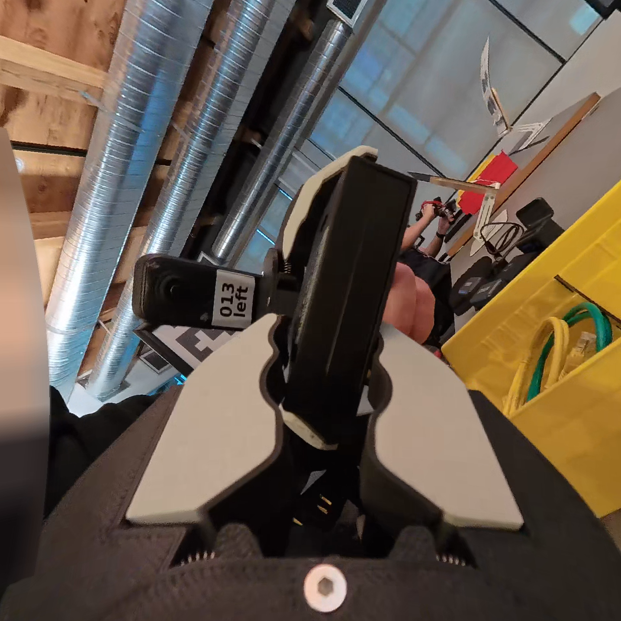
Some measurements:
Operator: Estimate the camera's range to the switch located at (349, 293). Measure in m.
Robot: Looks like 0.111 m.
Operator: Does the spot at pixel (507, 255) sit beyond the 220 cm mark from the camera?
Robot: no
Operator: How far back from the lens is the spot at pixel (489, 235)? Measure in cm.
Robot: I'd estimate 128.8 cm.
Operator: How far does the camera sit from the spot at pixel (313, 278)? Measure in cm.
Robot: The camera is 11.3 cm from the spot at pixel (313, 278).
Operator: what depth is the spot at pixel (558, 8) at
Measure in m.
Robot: It's roughly 3.934 m from the lens.
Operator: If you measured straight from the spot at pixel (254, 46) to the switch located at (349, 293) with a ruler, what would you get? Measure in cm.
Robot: Just about 355.5 cm.
